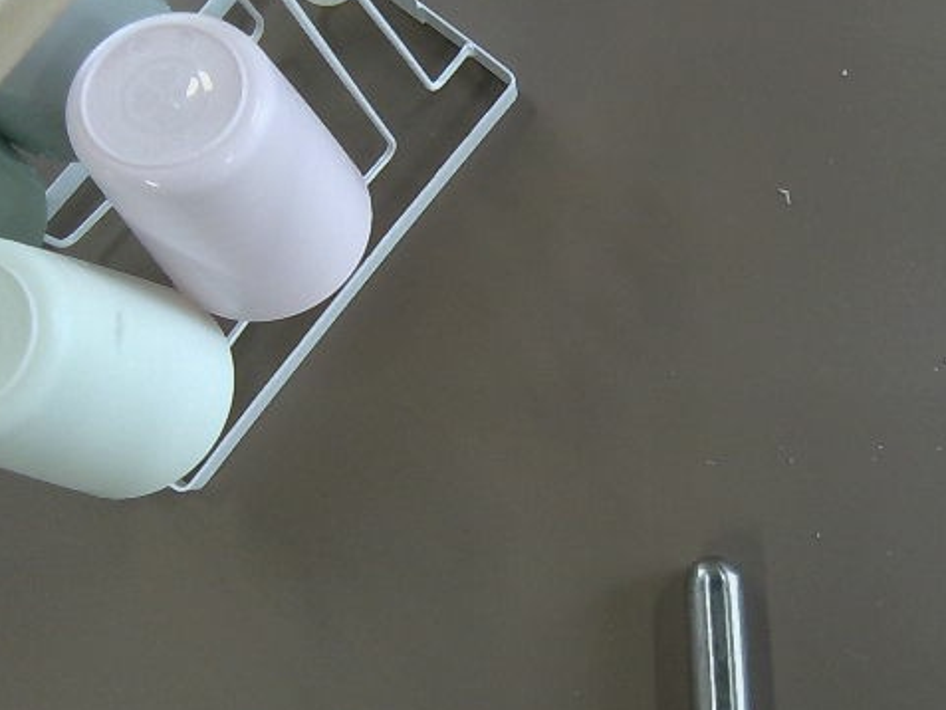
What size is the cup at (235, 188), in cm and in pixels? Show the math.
True size ≈ 10.0 cm
Edge pixels: (116, 34), (322, 299)
Size in pixels = sqrt((322 - 116)^2 + (299 - 34)^2) = 336 px
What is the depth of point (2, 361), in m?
0.237
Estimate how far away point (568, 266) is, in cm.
40.9
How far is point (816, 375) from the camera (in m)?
0.405
